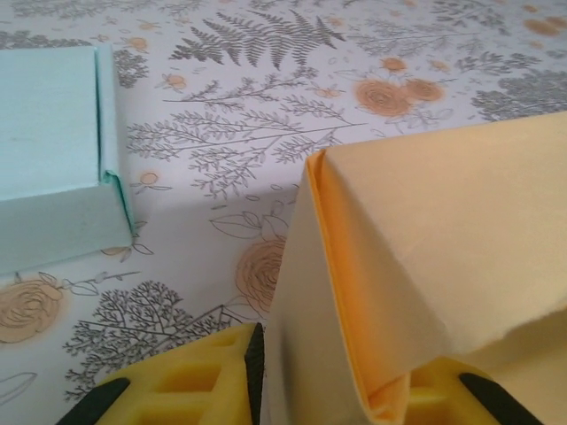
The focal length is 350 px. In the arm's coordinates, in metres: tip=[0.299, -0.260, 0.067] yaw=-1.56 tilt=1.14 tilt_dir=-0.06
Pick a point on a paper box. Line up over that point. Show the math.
Paper box: pixel (426, 254)
Where the gripper would land: (281, 366)
Error right in the image ~ 0.019 m
Error up in the image ~ 0.002 m
Image right, in the arm's axes = (cos(yaw), sin(yaw)) = (cos(-1.56), sin(-1.56)) = (0.011, -1.000)
Image up, in the arm's axes = (-sin(yaw), cos(yaw)) = (1.000, 0.011)
Move = error right * image right + error up * image up = 0.019 * (0.011, -1.000) + 0.002 * (1.000, 0.011) = (0.002, -0.019) m
Target = tip + move = (0.299, -0.260) + (0.002, -0.019) = (0.301, -0.279) m
Length of the move = sqrt(0.002**2 + (-0.019)**2) = 0.019 m
Lined up before the move (within 0.02 m)? 0.019 < 0.02, so yes
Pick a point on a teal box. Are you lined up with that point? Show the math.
Teal box: pixel (64, 186)
Where the gripper would land: (281, 366)
Error right in the image ~ -0.083 m
Error up in the image ~ 0.055 m
Image right, in the arm's axes = (cos(yaw), sin(yaw)) = (cos(-1.56), sin(-1.56)) = (0.011, -1.000)
Image up, in the arm's axes = (-sin(yaw), cos(yaw)) = (1.000, 0.011)
Move = error right * image right + error up * image up = -0.083 * (0.011, -1.000) + 0.055 * (1.000, 0.011) = (0.054, 0.084) m
Target = tip + move = (0.299, -0.260) + (0.054, 0.084) = (0.353, -0.176) m
Length of the move = sqrt(0.054**2 + 0.084**2) = 0.100 m
Lined up (within 0.02 m)? 0.100 >= 0.02, so no
